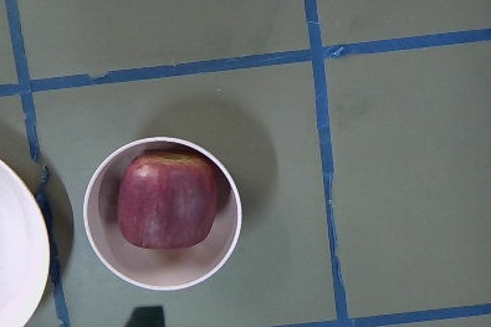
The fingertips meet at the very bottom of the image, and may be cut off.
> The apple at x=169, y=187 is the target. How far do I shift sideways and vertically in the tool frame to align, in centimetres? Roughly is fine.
Left by 11 centimetres / down by 3 centimetres.
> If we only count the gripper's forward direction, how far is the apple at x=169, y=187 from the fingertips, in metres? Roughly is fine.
0.27 metres.
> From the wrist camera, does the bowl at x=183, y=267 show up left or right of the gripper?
Left.
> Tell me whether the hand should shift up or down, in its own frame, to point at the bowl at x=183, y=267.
Down.
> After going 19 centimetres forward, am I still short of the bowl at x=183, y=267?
Yes.
